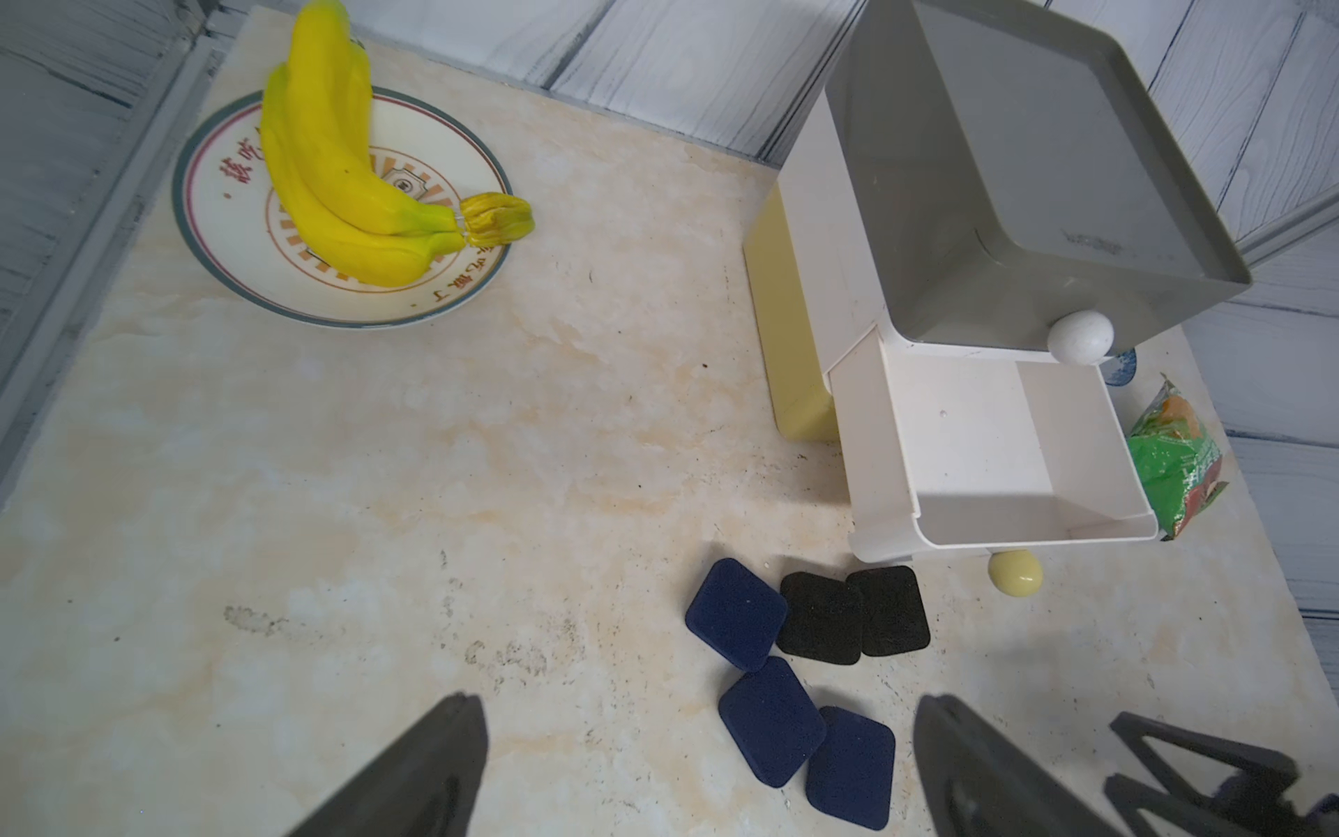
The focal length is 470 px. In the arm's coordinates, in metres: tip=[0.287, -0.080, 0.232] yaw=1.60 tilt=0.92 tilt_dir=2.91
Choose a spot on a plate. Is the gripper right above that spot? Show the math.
Plate: pixel (429, 158)
Spot straight below the gripper: (570, 672)
Error right in the picture ≈ -0.139 m
Error up in the picture ≈ 0.337 m
Picture right, in the arm's axes = (cos(yaw), sin(yaw)) = (cos(1.60), sin(1.60)) = (-0.029, 1.000)
Picture up, in the arm's axes = (-sin(yaw), cos(yaw)) = (-1.000, -0.029)
Move = error right × picture right + error up × picture up = -0.139 × (-0.029, 1.000) + 0.337 × (-1.000, -0.029) = (-0.333, -0.149) m
New position = tip + move = (0.287, -0.080) + (-0.333, -0.149) = (-0.046, -0.229) m
Distance to move = √((-0.333)² + (-0.149)²) = 0.365 m
Lined up (within 0.02 m)? 0.365 ≥ 0.02, so no
